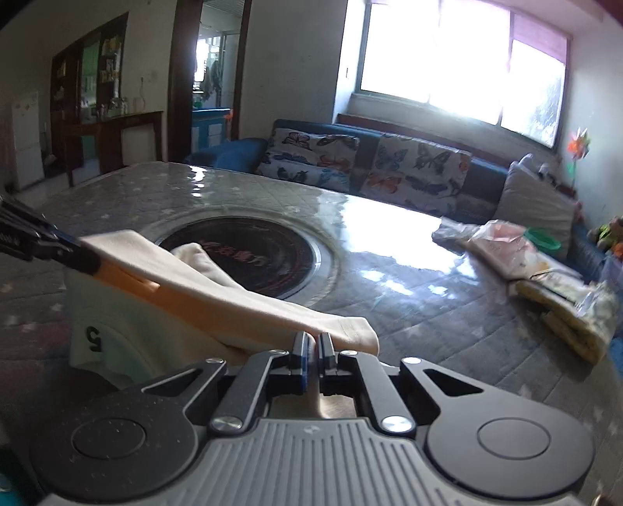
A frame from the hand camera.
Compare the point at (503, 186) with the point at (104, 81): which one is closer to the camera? the point at (503, 186)
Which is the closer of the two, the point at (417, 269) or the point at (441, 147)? the point at (417, 269)
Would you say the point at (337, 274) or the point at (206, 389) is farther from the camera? the point at (337, 274)
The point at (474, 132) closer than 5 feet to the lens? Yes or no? no
